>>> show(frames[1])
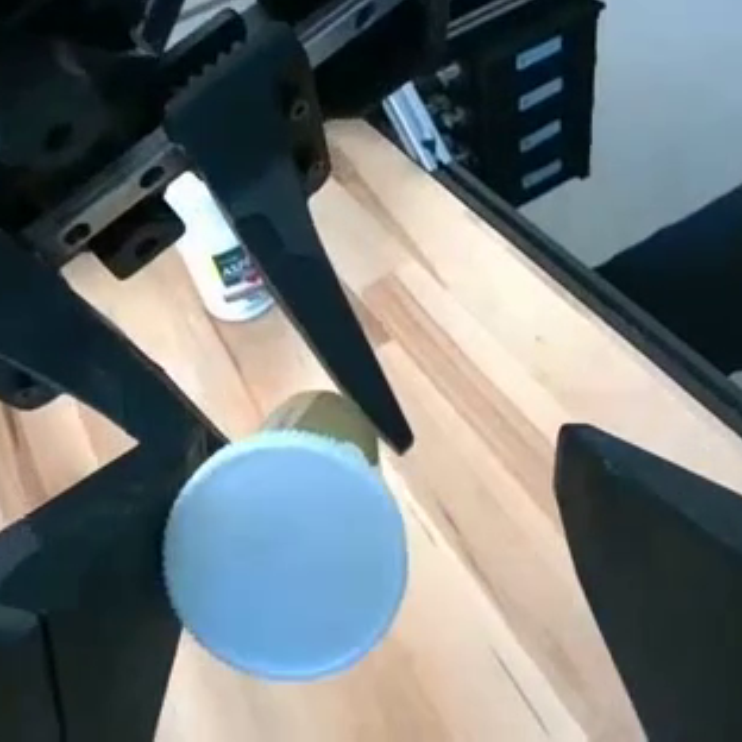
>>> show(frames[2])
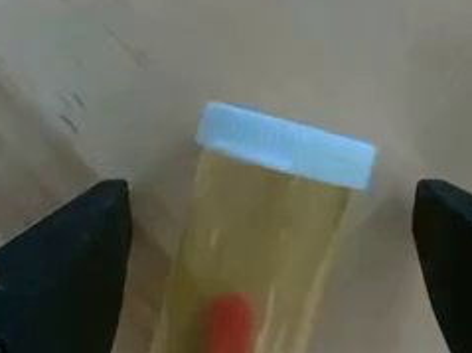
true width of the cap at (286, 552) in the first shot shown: 2.6 centimeters
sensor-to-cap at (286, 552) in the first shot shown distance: 8.1 centimeters
